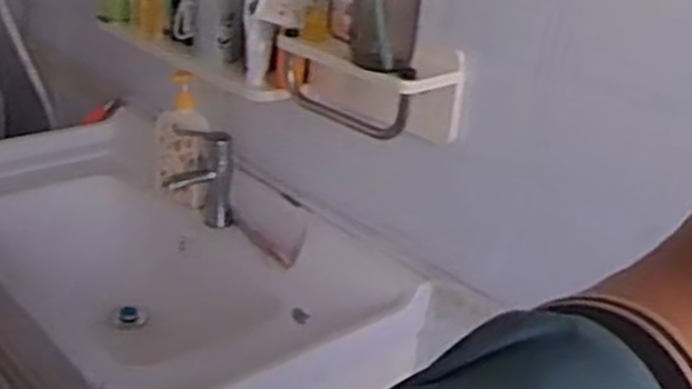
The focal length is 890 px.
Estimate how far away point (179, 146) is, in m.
1.435
